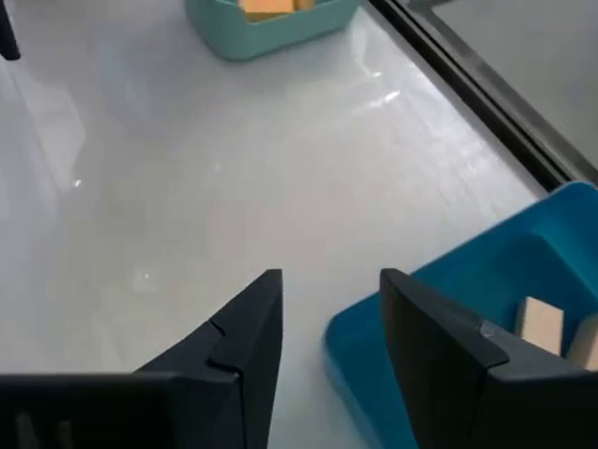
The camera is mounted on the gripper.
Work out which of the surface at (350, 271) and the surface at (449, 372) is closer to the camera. the surface at (449, 372)
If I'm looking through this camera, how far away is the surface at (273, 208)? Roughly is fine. around 352 mm
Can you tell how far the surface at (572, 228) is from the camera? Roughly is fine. around 342 mm
